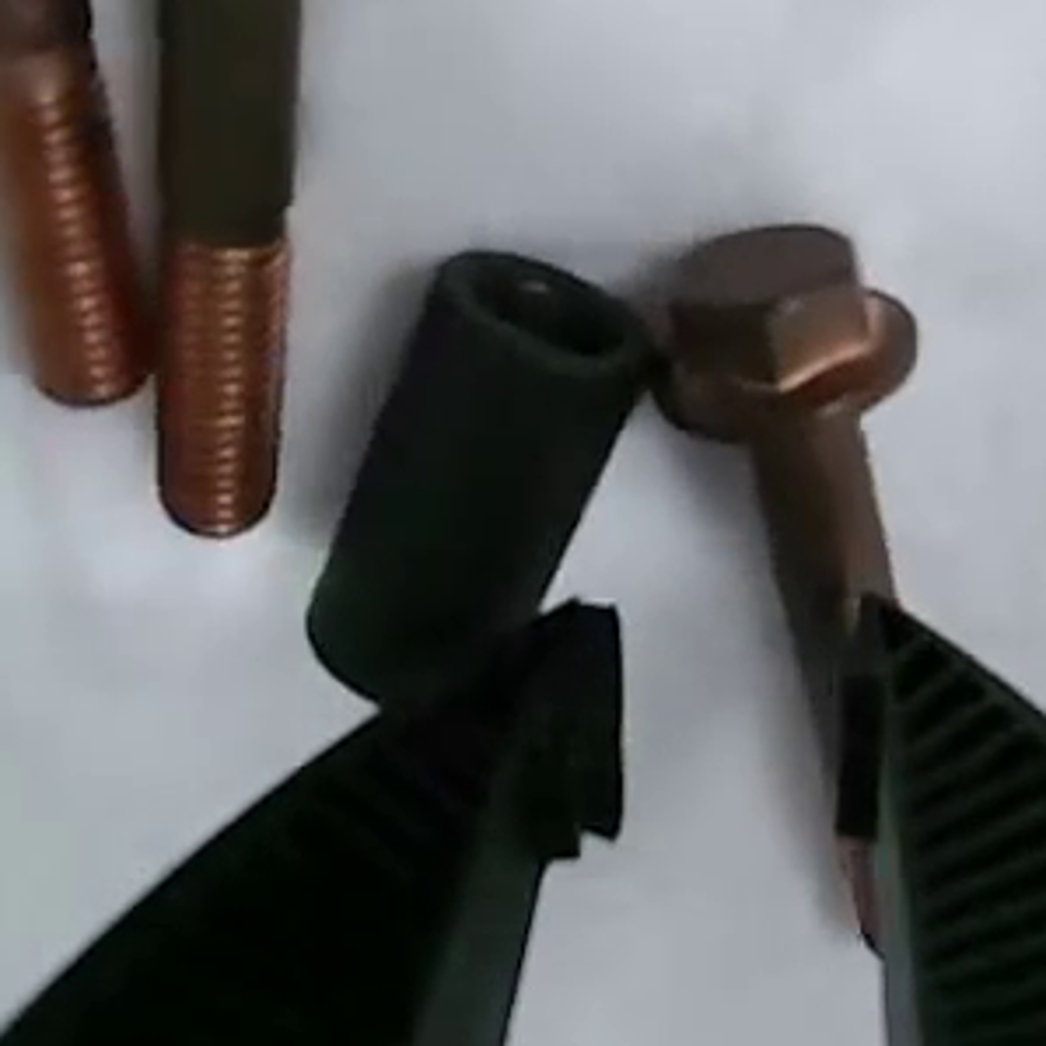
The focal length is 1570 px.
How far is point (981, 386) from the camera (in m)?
0.137
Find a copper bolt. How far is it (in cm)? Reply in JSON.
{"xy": [785, 344], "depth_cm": 12.7}
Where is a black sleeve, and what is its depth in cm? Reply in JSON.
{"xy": [477, 467], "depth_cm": 12.5}
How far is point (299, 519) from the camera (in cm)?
14.3
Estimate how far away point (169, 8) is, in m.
0.116
